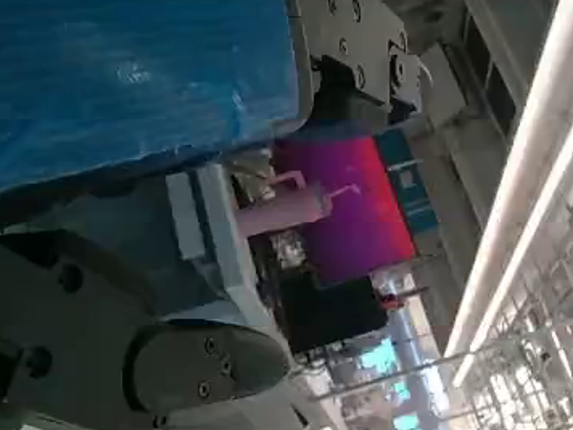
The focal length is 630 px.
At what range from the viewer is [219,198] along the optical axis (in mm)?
1626

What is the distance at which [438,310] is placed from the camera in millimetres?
5229

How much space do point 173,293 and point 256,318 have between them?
0.226 m

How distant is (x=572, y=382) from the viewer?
199.87 inches

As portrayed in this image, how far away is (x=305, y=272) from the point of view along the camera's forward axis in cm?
195.9

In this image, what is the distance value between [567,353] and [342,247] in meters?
4.142

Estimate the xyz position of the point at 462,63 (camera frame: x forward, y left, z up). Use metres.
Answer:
(5.570, -1.540, 1.309)

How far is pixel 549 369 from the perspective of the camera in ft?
17.133

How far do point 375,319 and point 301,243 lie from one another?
1.050 ft

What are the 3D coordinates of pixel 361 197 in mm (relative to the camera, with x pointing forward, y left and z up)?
(1857, -221, 49)

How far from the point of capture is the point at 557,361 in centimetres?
522.4

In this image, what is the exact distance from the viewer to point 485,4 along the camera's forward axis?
4325 mm

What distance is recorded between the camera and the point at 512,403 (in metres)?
5.227

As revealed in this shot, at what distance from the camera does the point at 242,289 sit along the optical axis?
1561 millimetres

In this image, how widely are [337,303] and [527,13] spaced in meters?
3.209

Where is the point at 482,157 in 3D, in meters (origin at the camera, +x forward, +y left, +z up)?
(5.420, -1.684, 0.493)
